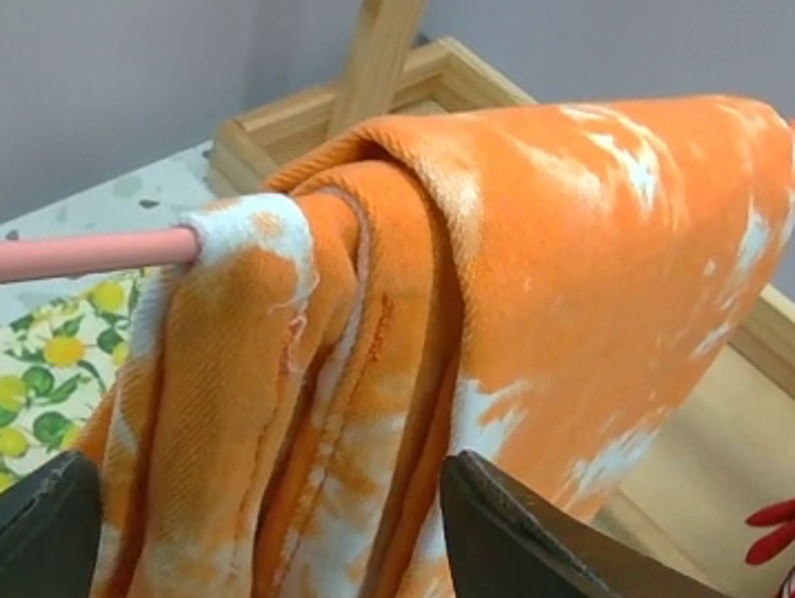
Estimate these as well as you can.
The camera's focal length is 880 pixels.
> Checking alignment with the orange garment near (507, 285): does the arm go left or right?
Right.
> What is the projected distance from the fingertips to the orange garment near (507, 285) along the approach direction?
About 22 millimeters.
